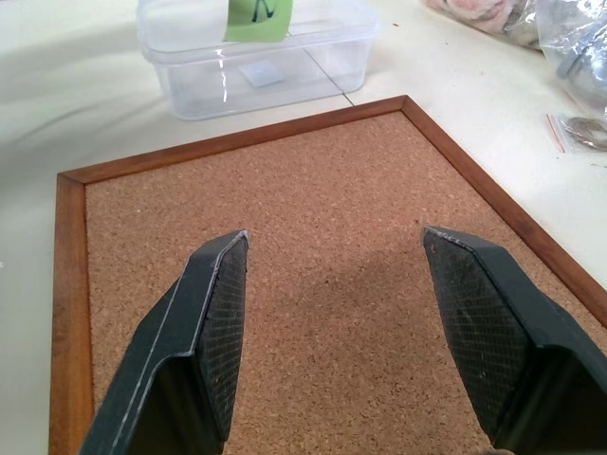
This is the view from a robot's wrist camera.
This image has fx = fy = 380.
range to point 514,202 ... 10.2 inches
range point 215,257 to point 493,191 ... 9.8 inches
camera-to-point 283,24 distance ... 11.2 inches
